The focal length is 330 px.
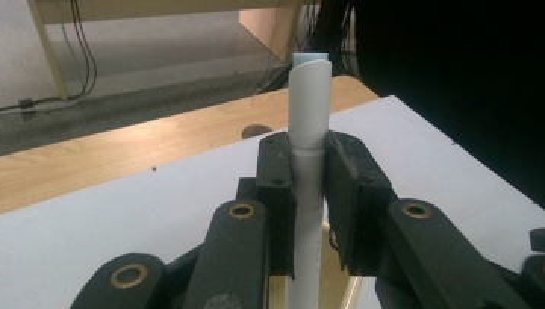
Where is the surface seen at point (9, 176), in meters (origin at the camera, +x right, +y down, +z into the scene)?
(-0.283, 0.024, 0.352)

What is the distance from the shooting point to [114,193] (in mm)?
332

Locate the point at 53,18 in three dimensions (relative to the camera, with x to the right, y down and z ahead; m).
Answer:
(-0.828, -0.513, 1.240)

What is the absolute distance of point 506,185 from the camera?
0.43m

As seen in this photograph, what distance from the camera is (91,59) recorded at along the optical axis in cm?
167.6

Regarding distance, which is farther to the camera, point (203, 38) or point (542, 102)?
point (203, 38)

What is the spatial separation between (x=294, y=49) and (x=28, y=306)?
1.88m

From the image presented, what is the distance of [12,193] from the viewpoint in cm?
33.8

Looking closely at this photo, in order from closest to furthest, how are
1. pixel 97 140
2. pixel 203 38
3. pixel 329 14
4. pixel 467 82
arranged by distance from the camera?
pixel 97 140
pixel 467 82
pixel 329 14
pixel 203 38

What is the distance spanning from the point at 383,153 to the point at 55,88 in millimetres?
1616

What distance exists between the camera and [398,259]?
0.231 ft

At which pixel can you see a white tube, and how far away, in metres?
[308,118], 0.104 metres

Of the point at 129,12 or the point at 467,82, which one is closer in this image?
the point at 467,82

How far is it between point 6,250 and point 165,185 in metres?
0.14

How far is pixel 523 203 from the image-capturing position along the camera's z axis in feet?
1.35

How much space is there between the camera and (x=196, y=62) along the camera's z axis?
1.88 m

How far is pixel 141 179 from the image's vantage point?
34.9 centimetres

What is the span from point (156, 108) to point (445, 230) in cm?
158.3
